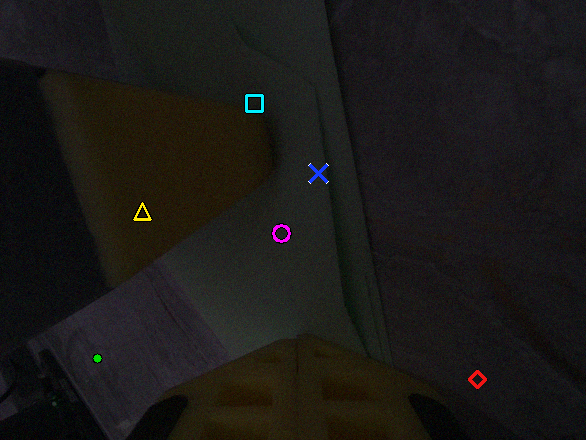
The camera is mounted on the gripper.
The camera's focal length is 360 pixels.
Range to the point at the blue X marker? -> From the lens, the point at the blue X marker is about 3.0 inches away.
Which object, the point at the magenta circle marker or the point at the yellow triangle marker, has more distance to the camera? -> Of the point at the magenta circle marker and the point at the yellow triangle marker, the one farther from the camera is the point at the magenta circle marker.
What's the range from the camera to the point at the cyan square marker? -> The camera is separated from the point at the cyan square marker by 3.3 inches.
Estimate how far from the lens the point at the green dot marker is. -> The range from the camera to the point at the green dot marker is 10.4 inches.
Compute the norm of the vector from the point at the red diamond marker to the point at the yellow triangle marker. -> In the real scene, the point at the red diamond marker and the point at the yellow triangle marker are separated by 2.6 inches, point to point.
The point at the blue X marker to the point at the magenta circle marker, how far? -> The estimated distance from the point at the magenta circle marker to the point at the blue X marker is 0.8 inches.
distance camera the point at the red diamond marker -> The point at the red diamond marker has a depth from the camera of 2.5 inches.
